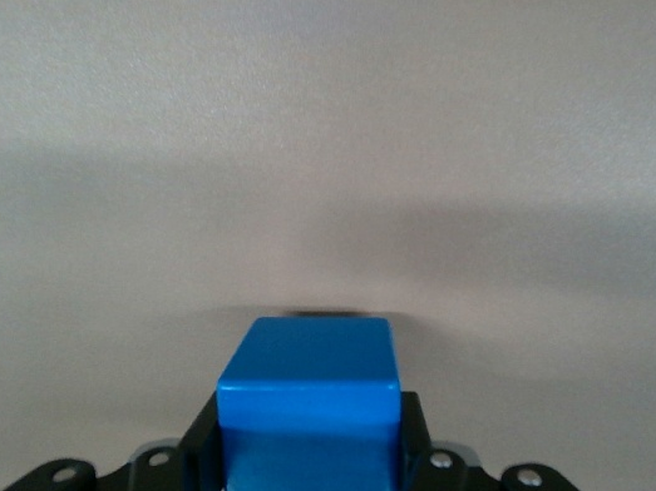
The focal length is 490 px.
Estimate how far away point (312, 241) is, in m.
0.185
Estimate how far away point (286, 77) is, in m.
0.175
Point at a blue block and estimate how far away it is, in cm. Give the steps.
Pixel: (310, 385)
Edges: (222, 428), (398, 428)
Size in pixels = 398 - 222 = 176 px
Real size ≈ 4.7 cm
Distance = focal length * real size / size in pixels = 490 * 4.7 / 176 = 13.1 cm
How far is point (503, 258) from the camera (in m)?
0.183
